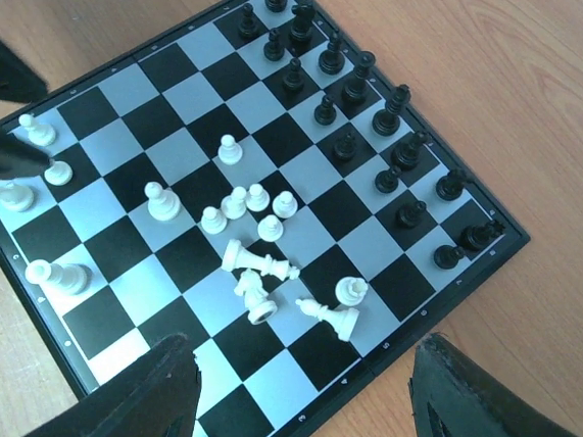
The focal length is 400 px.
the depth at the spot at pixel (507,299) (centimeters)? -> approx. 26.9 cm
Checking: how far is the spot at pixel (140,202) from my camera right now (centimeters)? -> approx. 25.8 cm
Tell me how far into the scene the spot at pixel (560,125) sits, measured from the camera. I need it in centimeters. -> approx. 30.9 cm
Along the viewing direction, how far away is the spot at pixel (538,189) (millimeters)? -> approx. 292 mm
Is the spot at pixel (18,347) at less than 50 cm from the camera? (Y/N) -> Y
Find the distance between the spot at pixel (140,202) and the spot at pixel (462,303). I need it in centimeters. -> approx. 22.2 cm
